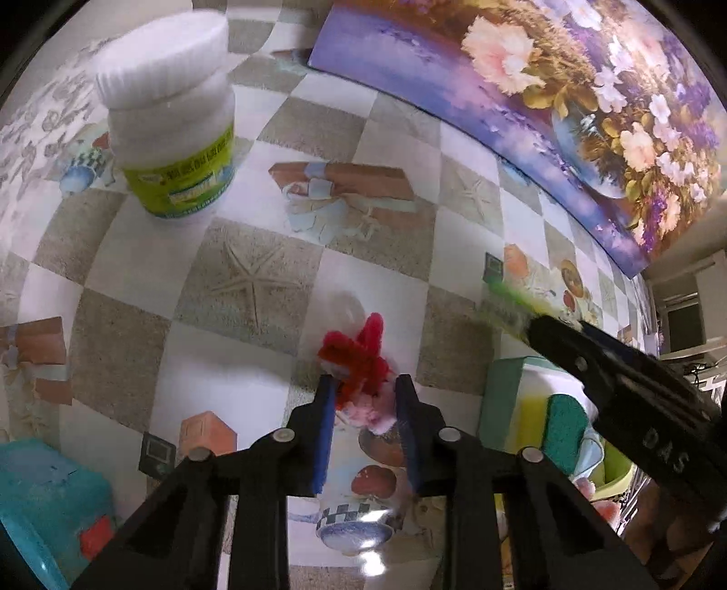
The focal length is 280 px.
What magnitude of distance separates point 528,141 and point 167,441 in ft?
1.235

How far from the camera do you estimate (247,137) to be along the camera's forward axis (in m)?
0.148

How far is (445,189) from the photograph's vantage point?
191 millimetres

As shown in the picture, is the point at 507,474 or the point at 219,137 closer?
the point at 507,474

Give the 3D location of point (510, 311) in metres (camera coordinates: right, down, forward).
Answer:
(0.080, 0.000, 0.137)

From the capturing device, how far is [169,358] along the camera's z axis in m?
0.111

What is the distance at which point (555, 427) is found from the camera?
0.477 feet

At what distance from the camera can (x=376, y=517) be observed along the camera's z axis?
12.8 centimetres

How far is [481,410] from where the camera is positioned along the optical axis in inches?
6.43

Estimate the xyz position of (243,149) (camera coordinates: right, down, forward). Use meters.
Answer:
(-0.076, -0.105, 0.145)

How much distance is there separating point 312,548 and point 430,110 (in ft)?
1.145

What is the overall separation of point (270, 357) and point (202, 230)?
0.257 ft

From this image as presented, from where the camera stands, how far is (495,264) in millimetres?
192

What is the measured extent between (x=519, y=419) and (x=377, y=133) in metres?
0.240

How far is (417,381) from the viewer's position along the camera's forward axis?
15.3 cm

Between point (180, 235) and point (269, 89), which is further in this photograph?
point (269, 89)

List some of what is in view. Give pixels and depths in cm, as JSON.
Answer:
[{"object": "checked oilcloth table", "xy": [136, 254], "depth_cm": 11.3}]

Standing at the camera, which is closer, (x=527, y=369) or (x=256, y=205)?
(x=256, y=205)
